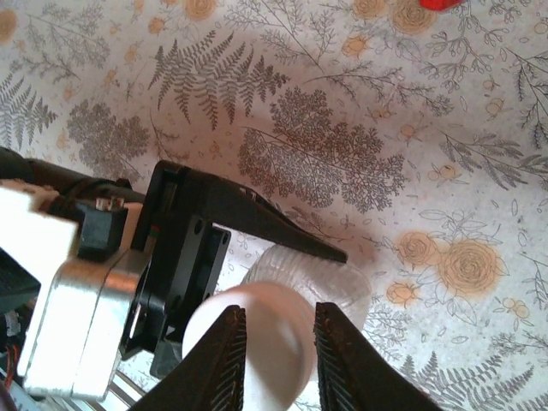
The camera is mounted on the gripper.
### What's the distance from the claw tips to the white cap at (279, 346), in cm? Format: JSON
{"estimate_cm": 0.7}

